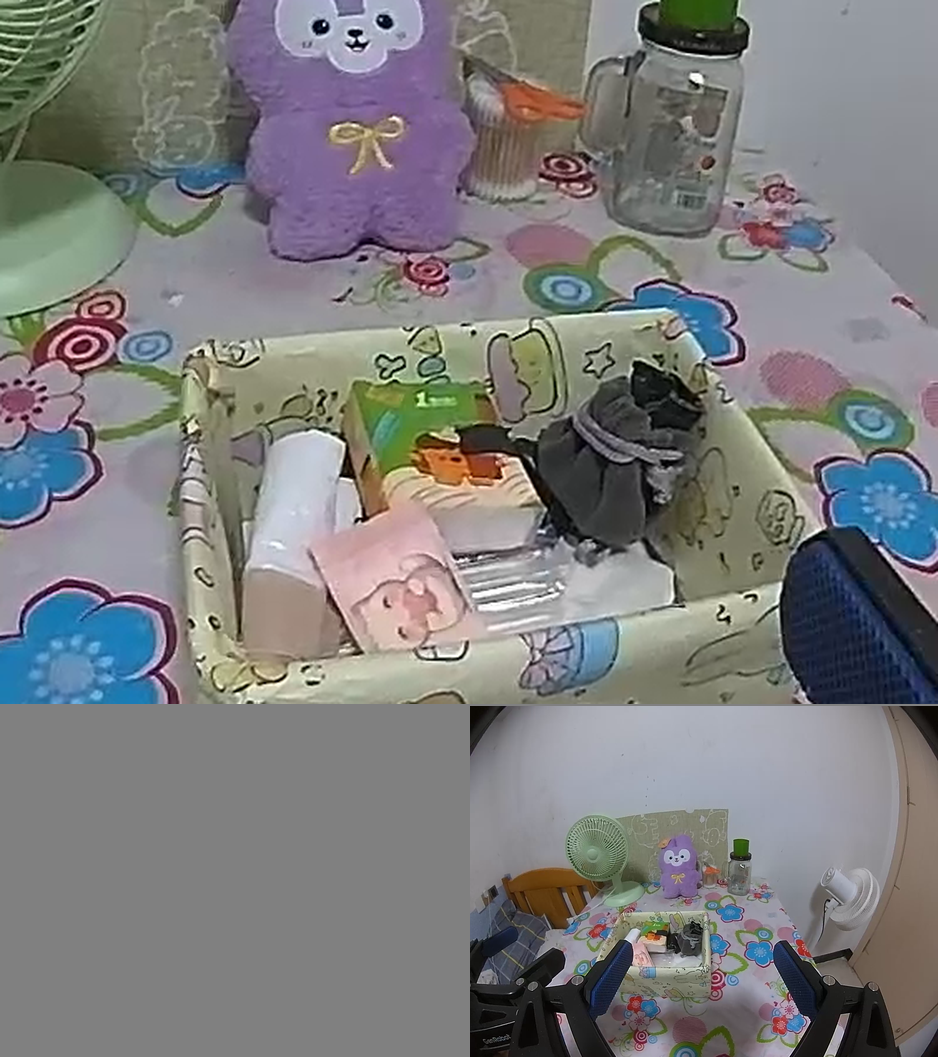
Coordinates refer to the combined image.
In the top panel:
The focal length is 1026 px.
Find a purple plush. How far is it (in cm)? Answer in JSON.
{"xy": [342, 105], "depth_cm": 59.8}
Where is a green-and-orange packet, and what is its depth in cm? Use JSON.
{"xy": [441, 446], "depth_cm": 34.4}
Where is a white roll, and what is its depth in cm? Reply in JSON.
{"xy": [300, 530], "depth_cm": 32.3}
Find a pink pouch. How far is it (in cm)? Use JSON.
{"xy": [399, 588], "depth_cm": 30.9}
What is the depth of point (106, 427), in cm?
47.9
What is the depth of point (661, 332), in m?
0.396
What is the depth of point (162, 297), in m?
0.580
